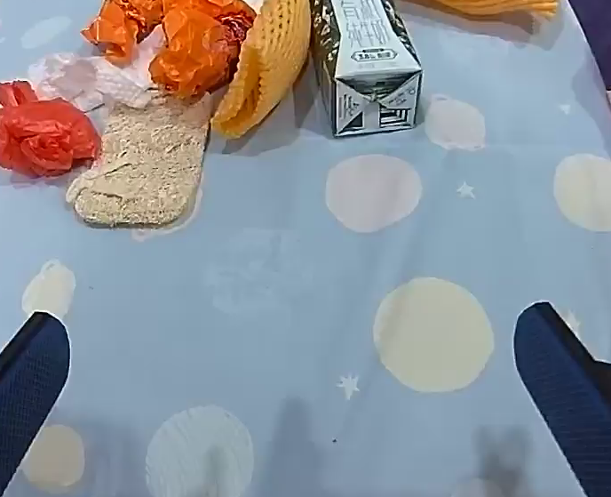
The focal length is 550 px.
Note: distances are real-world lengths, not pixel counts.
[INFO] dist the spot at (562, 297) to the spot at (80, 268): 24 cm
[INFO] estimated depth of the milk carton: 27 cm
[INFO] can see the red bag: Yes
[INFO] sensor-to-blue spotted tablecloth at (251, 250) distance: 27 cm
